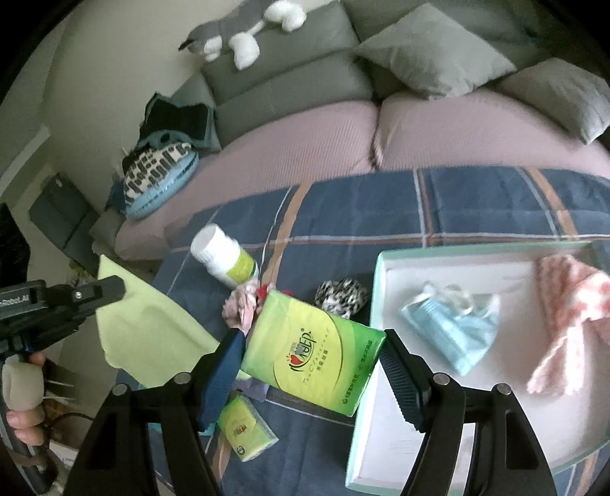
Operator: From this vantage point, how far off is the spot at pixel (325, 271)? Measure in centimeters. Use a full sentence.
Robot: The distance from the camera to the spot at pixel (325, 271) comes out to 29.1 centimeters.
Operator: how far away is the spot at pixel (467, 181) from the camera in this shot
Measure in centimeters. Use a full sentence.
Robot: The camera sees the spot at pixel (467, 181) at a depth of 27.5 centimeters.
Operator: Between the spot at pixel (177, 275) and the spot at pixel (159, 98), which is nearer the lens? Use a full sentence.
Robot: The nearer to the camera, of the spot at pixel (159, 98) and the spot at pixel (177, 275), is the spot at pixel (177, 275).
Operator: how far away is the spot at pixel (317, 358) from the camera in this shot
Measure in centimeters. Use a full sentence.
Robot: The depth of the spot at pixel (317, 358) is 10.3 centimeters.
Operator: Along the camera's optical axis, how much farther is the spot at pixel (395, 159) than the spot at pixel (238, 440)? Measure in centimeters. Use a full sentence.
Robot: From the viewpoint, the spot at pixel (395, 159) is farther than the spot at pixel (238, 440) by approximately 21.8 centimeters.
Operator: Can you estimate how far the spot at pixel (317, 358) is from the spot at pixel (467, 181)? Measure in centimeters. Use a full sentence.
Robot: The distance from the spot at pixel (467, 181) to the spot at pixel (317, 358) is 33.8 centimeters.
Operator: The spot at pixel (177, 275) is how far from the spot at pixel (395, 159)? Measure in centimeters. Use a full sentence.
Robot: In the real scene, the spot at pixel (395, 159) and the spot at pixel (177, 275) are separated by 49.5 centimeters, point to point.
